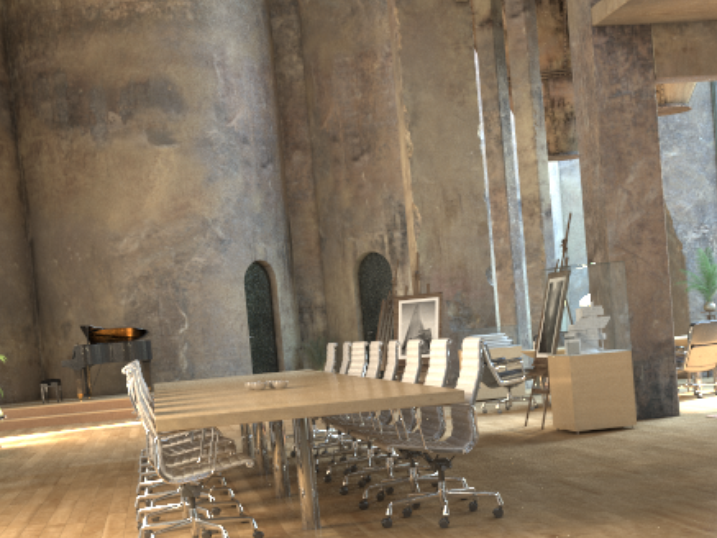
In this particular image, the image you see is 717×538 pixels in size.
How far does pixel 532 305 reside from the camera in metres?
20.4

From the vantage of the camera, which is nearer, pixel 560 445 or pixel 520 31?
pixel 560 445

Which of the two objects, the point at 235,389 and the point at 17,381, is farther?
the point at 17,381

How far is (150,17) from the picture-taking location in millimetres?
27046

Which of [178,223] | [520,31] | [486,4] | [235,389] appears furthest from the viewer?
[178,223]

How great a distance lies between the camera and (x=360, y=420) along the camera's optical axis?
35.5 ft

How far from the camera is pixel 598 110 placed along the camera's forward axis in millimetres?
14158

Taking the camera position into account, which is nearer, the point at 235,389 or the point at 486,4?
the point at 235,389

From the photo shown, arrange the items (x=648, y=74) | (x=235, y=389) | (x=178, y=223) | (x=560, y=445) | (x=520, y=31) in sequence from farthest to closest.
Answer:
(x=178, y=223) > (x=520, y=31) > (x=648, y=74) > (x=560, y=445) > (x=235, y=389)

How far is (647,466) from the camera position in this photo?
389 inches

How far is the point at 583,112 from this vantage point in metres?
14.6

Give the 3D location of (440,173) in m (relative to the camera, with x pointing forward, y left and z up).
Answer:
(21.02, -1.19, 1.36)

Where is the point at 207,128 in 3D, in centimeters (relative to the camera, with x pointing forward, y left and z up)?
(2726, 276, 254)

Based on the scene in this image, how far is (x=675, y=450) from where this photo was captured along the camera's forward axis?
10828 millimetres

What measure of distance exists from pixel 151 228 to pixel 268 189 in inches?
102

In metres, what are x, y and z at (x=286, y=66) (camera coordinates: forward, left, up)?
(29.33, 1.40, 3.96)

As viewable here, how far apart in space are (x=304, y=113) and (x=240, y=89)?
1.91 meters

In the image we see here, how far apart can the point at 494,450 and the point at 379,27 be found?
16.9 metres

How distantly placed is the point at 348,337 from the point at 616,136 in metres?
14.8

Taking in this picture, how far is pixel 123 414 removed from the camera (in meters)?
24.1

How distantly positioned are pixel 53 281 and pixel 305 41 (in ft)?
22.4

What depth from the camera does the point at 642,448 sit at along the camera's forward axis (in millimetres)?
11184

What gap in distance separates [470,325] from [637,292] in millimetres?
6997
